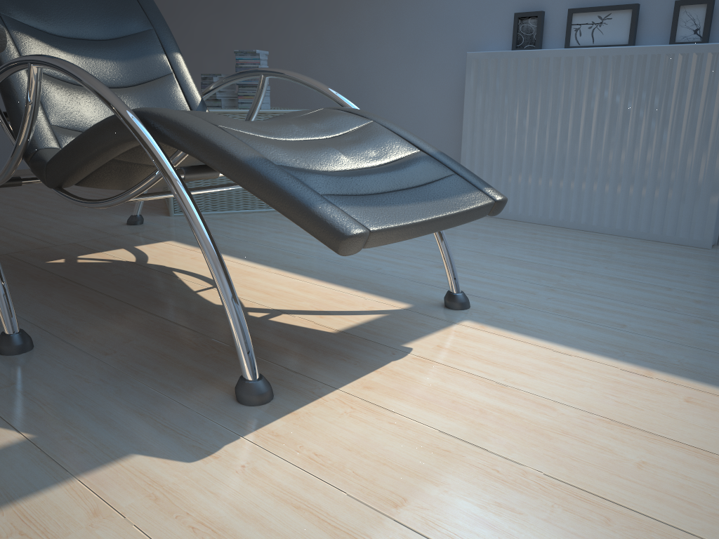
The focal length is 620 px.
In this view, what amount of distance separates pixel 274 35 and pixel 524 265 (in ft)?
8.59

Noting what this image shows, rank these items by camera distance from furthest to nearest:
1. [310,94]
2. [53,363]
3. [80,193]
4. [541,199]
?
[310,94] > [80,193] > [541,199] > [53,363]

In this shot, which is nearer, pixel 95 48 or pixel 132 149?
pixel 132 149

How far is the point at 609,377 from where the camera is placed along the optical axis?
136 cm

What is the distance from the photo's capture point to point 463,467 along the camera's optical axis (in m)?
1.02

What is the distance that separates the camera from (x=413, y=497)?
0.94m

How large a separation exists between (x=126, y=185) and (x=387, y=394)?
1100 mm

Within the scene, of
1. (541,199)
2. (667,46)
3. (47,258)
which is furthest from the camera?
(541,199)

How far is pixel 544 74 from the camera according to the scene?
9.32 feet

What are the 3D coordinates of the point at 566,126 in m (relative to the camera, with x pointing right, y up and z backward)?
(0.94, 0.65, -2.82)

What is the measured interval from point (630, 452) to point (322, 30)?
3.32 metres

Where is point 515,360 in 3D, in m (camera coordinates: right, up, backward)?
(0.36, -0.21, -1.44)

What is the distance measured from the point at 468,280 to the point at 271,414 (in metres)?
1.05

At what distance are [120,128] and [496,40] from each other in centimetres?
222

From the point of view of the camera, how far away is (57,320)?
1642 millimetres

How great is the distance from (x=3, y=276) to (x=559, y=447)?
4.13 feet

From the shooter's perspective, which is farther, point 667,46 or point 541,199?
point 541,199

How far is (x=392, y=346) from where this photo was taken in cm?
151

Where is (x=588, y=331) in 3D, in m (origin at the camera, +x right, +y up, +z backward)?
(0.60, -0.16, -1.62)

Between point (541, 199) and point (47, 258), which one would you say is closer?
point (47, 258)

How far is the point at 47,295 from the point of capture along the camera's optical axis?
184cm

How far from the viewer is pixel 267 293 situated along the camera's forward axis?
1896mm

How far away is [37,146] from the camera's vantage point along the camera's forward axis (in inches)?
69.7
